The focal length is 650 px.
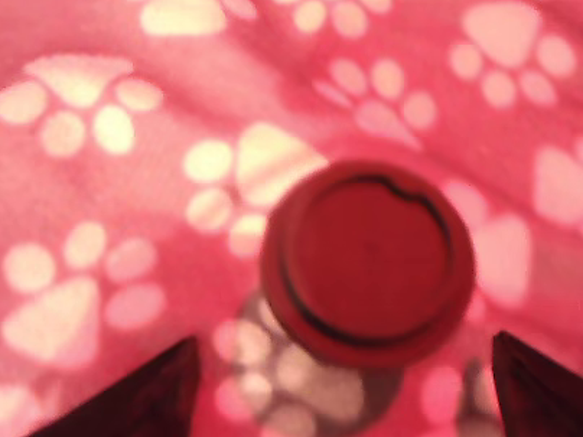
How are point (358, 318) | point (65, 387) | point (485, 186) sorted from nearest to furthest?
1. point (358, 318)
2. point (65, 387)
3. point (485, 186)

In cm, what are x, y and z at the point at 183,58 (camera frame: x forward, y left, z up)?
(15.7, 2.6, 3.8)

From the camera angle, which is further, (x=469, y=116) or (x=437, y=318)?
(x=469, y=116)

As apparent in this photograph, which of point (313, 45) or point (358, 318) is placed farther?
point (313, 45)

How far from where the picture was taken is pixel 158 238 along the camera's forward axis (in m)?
0.143

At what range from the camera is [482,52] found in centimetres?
17.2

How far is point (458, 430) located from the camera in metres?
0.134

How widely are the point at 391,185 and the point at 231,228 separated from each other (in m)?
0.046

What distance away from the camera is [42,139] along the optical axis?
0.148 metres

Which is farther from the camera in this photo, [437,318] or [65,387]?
[65,387]

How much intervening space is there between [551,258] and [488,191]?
21mm

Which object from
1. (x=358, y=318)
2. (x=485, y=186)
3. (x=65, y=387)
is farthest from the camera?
(x=485, y=186)

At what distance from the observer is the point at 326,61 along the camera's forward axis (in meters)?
0.167

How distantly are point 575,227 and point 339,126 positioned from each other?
0.200ft

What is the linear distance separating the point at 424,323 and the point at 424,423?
0.040m

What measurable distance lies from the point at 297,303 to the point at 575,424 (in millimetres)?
44

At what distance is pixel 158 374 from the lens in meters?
0.112

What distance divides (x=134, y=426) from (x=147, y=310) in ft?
0.138

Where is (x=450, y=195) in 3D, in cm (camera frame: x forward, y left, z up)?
(14.8, -3.7, 0.5)

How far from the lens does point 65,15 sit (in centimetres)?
16.4

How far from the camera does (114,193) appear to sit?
0.146 metres

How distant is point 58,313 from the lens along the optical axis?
0.446 feet

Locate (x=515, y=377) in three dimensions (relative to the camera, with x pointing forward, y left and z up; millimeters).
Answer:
(111, -38, -27)
